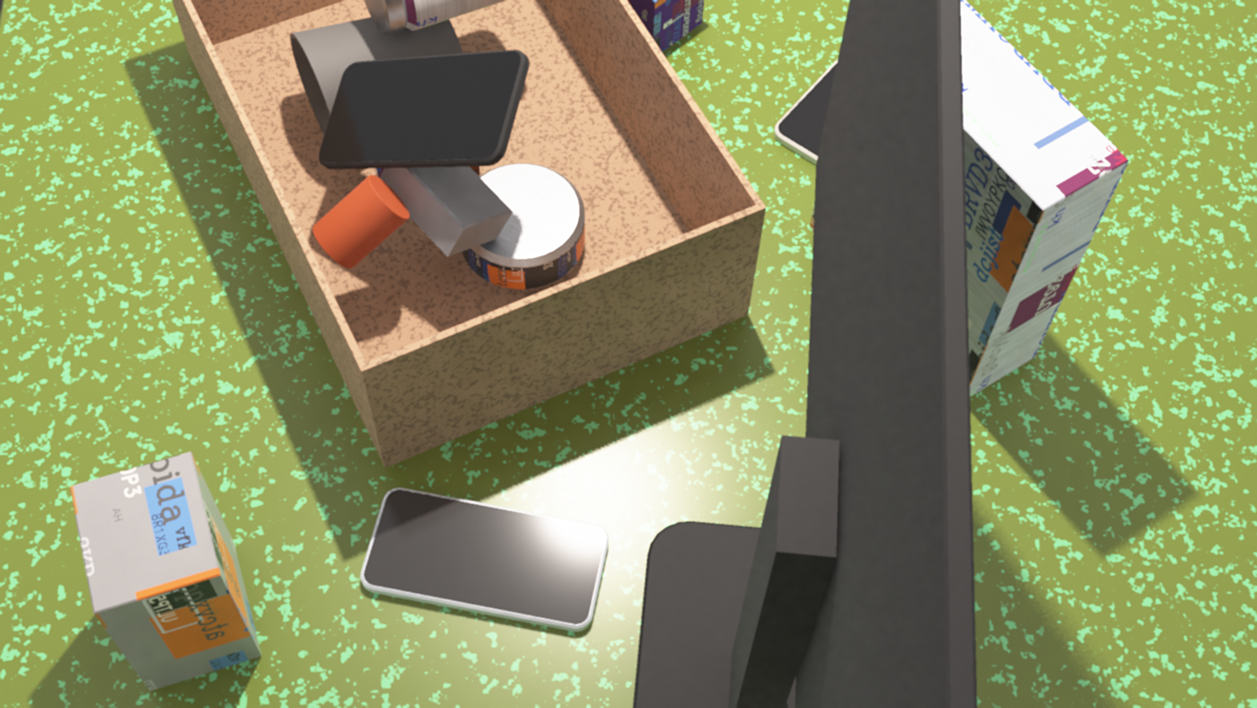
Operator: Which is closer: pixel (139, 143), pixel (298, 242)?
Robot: Pixel (298, 242)
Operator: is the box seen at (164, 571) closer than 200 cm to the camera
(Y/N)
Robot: Y
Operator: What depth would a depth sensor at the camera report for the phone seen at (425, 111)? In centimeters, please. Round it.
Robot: 97 cm
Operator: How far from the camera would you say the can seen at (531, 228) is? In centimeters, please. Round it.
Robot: 103 cm
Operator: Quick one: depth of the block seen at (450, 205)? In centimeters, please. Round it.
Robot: 98 cm
